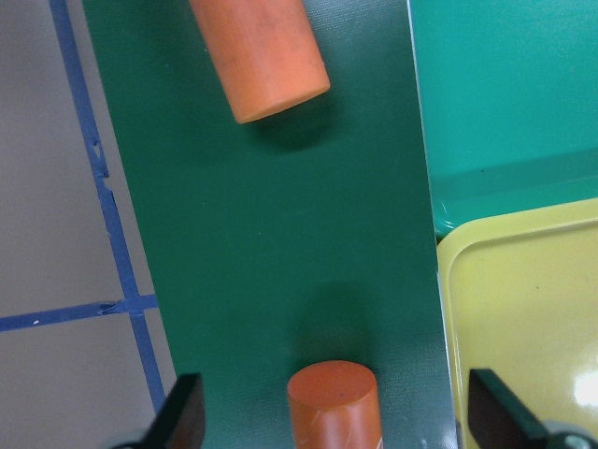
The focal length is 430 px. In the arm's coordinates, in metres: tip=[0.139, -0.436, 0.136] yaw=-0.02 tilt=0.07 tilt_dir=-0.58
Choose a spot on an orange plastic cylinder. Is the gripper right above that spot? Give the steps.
Orange plastic cylinder: pixel (333, 395)
Spot straight below the gripper: (314, 312)
Gap right in the picture ≈ 0.005 m
Gap up in the picture ≈ -0.029 m
Picture right, in the arm's axes = (cos(yaw), sin(yaw)) = (cos(-0.02), sin(-0.02)) = (1.000, -0.020)
Picture up, in the arm's axes = (-sin(yaw), cos(yaw)) = (0.020, 1.000)
Move = gap right × picture right + gap up × picture up = 0.005 × (1.000, -0.020) + (-0.029) × (0.020, 1.000) = (0.004, -0.029) m
New position = tip + move = (0.139, -0.436) + (0.004, -0.029) = (0.143, -0.465) m
Distance to move = √(0.004² + (-0.029)²) = 0.029 m
Lined up (within 0.02 m)? 0.029 ≥ 0.02, so no
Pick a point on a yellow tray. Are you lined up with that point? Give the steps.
Yellow tray: pixel (519, 270)
Spot straight below the gripper: (314, 312)
Gap right in the picture ≈ 0.151 m
Gap up in the picture ≈ -0.001 m
Picture right, in the arm's axes = (cos(yaw), sin(yaw)) = (cos(-0.02), sin(-0.02)) = (1.000, -0.020)
Picture up, in the arm's axes = (-sin(yaw), cos(yaw)) = (0.020, 1.000)
Move = gap right × picture right + gap up × picture up = 0.151 × (1.000, -0.020) + (-0.001) × (0.020, 1.000) = (0.151, -0.004) m
New position = tip + move = (0.139, -0.436) + (0.151, -0.004) = (0.290, -0.440) m
Distance to move = √(0.151² + (-0.004)²) = 0.151 m
Lined up (within 0.02 m)? 0.151 ≥ 0.02, so no
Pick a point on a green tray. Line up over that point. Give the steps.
Green tray: pixel (507, 69)
Spot straight below the gripper: (314, 312)
Gap right in the picture ≈ 0.132 m
Gap up in the picture ≈ 0.134 m
Picture right, in the arm's axes = (cos(yaw), sin(yaw)) = (cos(-0.02), sin(-0.02)) = (1.000, -0.020)
Picture up, in the arm's axes = (-sin(yaw), cos(yaw)) = (0.020, 1.000)
Move = gap right × picture right + gap up × picture up = 0.132 × (1.000, -0.020) + 0.134 × (0.020, 1.000) = (0.135, 0.131) m
New position = tip + move = (0.139, -0.436) + (0.135, 0.131) = (0.274, -0.305) m
Distance to move = √(0.135² + 0.131²) = 0.188 m
Lined up before the move (within 0.02 m)? 0.188 ≥ 0.02, so no
